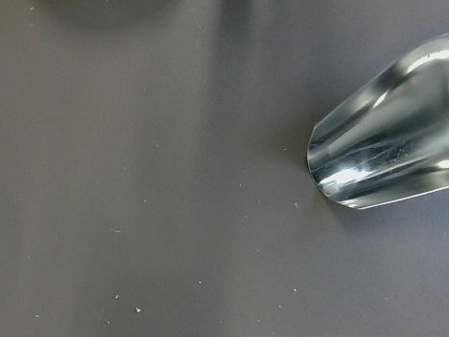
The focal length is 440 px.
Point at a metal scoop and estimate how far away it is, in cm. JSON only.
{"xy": [404, 139], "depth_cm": 31.2}
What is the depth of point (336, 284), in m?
0.323
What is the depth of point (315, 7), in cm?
34.6
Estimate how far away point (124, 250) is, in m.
0.341
